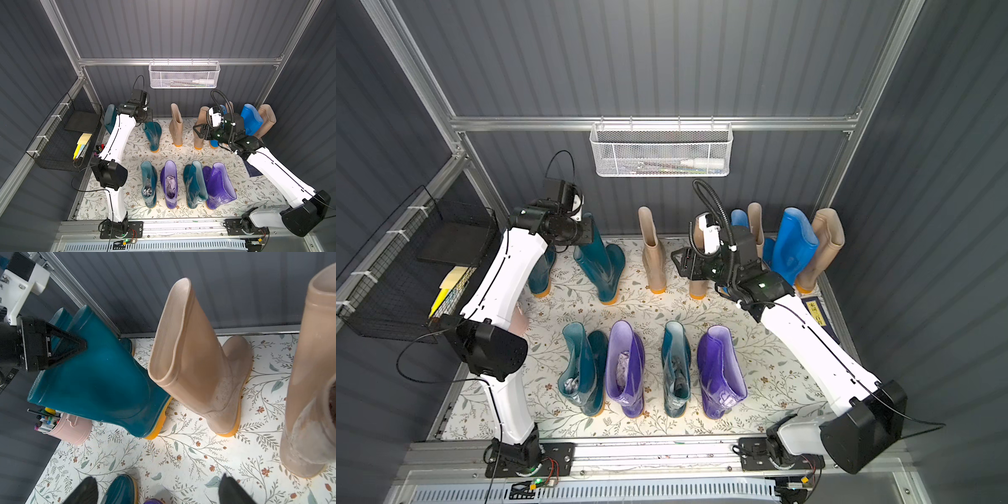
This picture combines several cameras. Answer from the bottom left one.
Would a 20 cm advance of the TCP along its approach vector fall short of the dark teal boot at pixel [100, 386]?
yes
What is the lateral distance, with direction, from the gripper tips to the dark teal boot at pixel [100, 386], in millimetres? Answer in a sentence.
To be in line with the dark teal boot at pixel [100, 386], the fingertips should slide 116 mm to the left.
